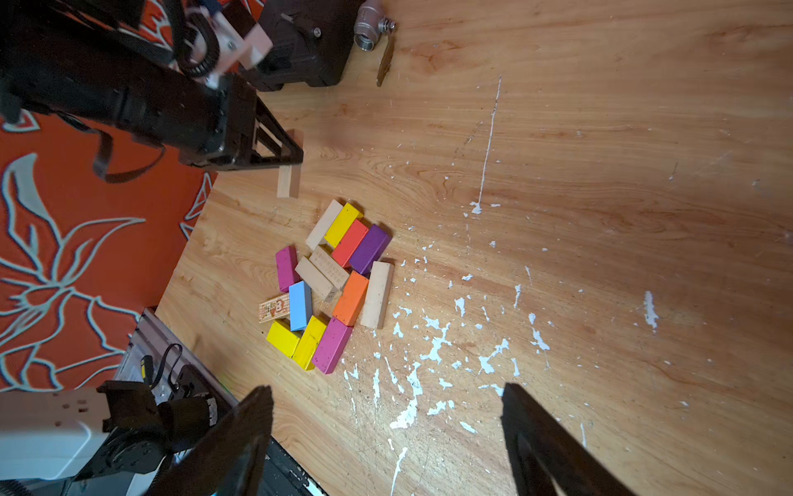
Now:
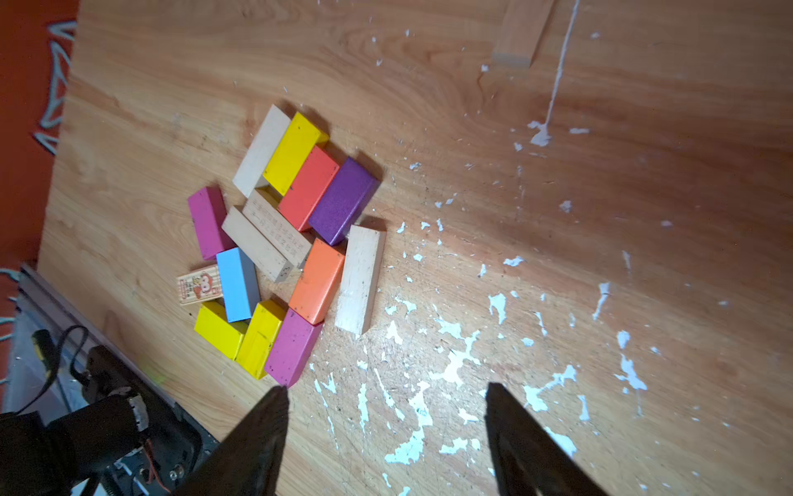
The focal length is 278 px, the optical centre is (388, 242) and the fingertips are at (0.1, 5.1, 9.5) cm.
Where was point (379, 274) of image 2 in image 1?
[389, 292]
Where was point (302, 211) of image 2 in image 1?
[345, 256]
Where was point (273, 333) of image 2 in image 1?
[320, 334]
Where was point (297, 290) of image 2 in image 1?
[338, 304]
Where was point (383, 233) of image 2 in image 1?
[392, 266]
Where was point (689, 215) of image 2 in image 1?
[555, 244]
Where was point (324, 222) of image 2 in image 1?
[357, 261]
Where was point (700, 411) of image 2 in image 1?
[581, 360]
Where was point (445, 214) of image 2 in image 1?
[428, 253]
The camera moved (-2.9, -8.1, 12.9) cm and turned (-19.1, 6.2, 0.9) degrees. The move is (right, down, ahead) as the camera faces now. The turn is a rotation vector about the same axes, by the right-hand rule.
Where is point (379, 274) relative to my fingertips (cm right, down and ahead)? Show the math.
Same point in image 1: (389, 292)
Lens distortion: small
With the camera's turn undone = (389, 292) rotated by (19.1, -6.2, -0.9) degrees = (359, 199)
Disparity in y = 199 - 274 = -75 px
Pixels from centre = 199 - 242 = -43 px
Depth = (focal length × move down - pixels from centre × move ahead) / disparity = (278 × (-8.1) - (-43) × 12.9) / (-75) = (-2251.8 - (-554.7)) / (-75) = -1697.1 / (-75) = 22.6 cm
Right of the camera = (x - centre x) × depth / focal length = (379 - 388) × 22.6 / 278 = -0.7 cm
Down from the camera = (y - centre y) × depth / focal length = (274 - 242) × 22.6 / 278 = 2.6 cm
Offset = (right, down, depth) - fingertips = (-0.7, 2.6, 22.6) - (0.1, 5.1, 9.5) = (-0.8, -2.5, 13.1) cm
Between the fingers? no
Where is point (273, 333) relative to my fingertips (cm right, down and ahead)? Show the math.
Same point in image 1: (320, 334)
Lens distortion: small
With the camera's turn undone = (320, 334) rotated by (19.1, -6.2, -0.9) degrees = (292, 241)
Disparity in y = 241 - 333 = -92 px
Pixels from centre = 241 - 242 = -1 px
Depth = (focal length × move down - pixels from centre × move ahead) / disparity = (278 × (-8.1) - (-1) × 12.9) / (-92) = (-2251.8 - (-12.9)) / (-92) = -2238.9 / (-92) = 24.3 cm
Right of the camera ≈ -10.0 cm
Down from the camera ≈ 7.5 cm
Offset = (right, down, depth) - fingertips = (-10.0, 7.5, 24.3) - (0.1, 5.1, 9.5) = (-10.1, 2.4, 14.8) cm
Between the fingers? no
